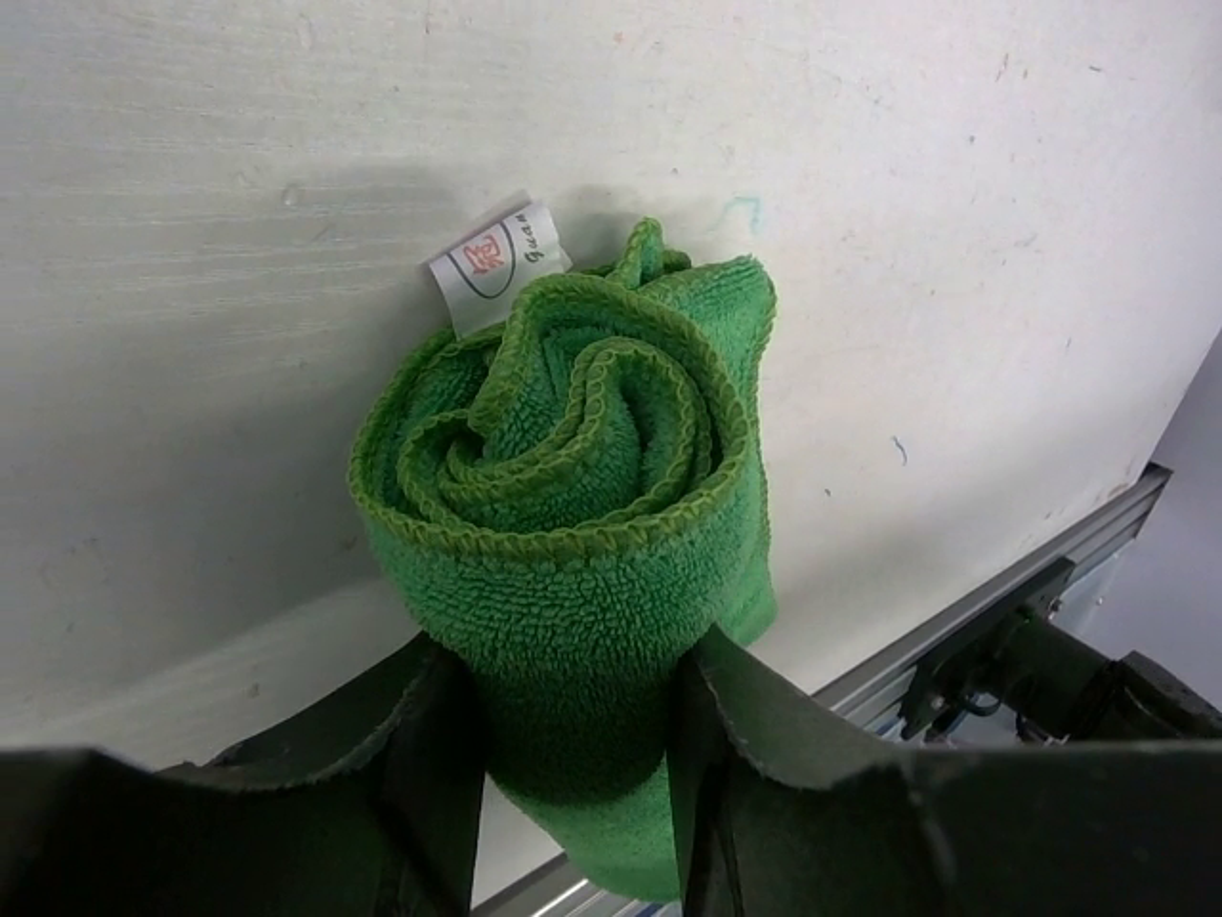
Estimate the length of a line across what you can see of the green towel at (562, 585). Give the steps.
Physical size ≈ 10.0 cm
Edge pixels: (562, 276), (562, 845)
Size in the image = 845 - 276 = 569 px
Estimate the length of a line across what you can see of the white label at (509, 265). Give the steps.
Physical size ≈ 2.5 cm
Edge pixels: (446, 301), (557, 238)
Size in the image = √((557 - 446)² + (301 - 238)²) = 128 px
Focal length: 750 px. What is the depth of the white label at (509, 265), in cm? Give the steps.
Distance = focal length × physical size / size in the image = 750 × 2.5 / 128 = 14.6 cm
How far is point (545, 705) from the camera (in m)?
0.108
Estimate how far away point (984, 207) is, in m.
0.244
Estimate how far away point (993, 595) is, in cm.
46.6
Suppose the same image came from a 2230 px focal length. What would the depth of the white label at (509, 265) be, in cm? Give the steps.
Distance = focal length × physical size / size in the image = 2230 × 2.5 / 128 = 43.6 cm
